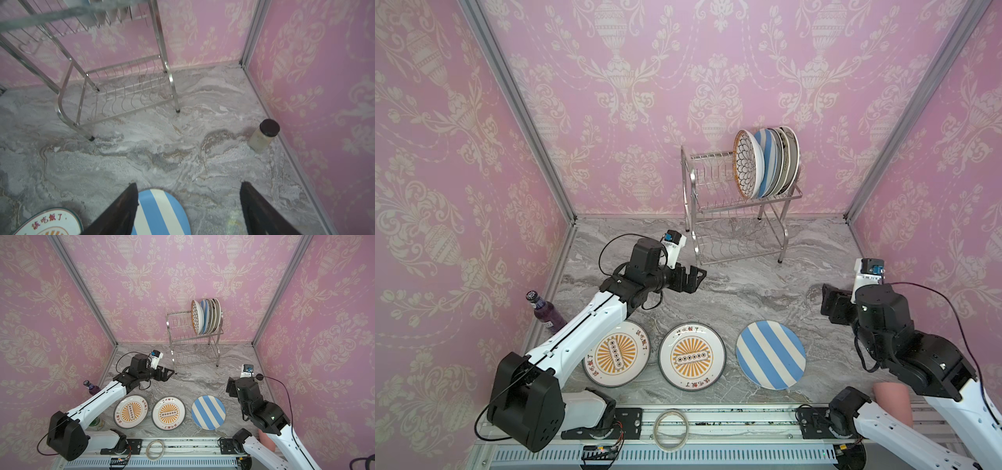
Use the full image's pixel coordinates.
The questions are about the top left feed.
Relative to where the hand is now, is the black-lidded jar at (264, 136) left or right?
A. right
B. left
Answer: A
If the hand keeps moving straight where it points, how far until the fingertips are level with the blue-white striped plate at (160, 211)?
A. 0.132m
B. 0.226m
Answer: A
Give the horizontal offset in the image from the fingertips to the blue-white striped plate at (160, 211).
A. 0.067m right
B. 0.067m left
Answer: B
